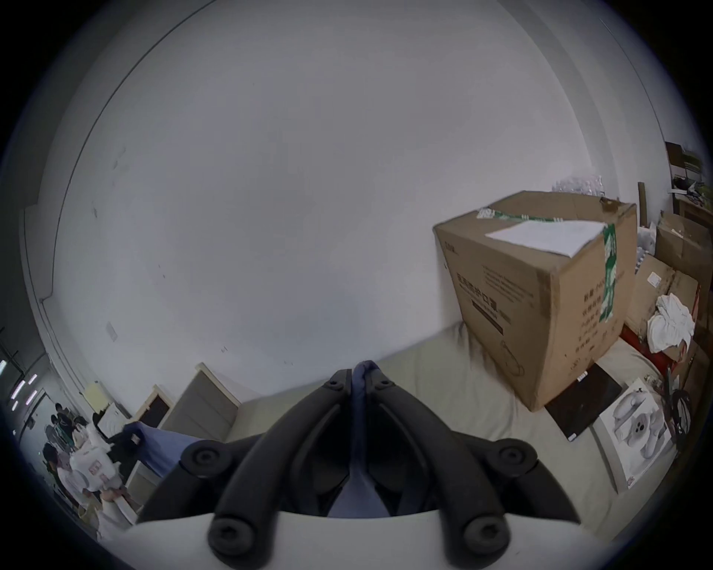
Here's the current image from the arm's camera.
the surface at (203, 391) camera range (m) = 0.945
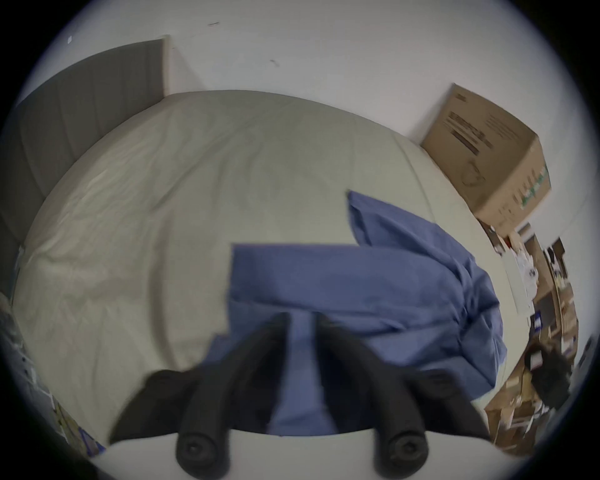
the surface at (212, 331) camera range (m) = 0.136
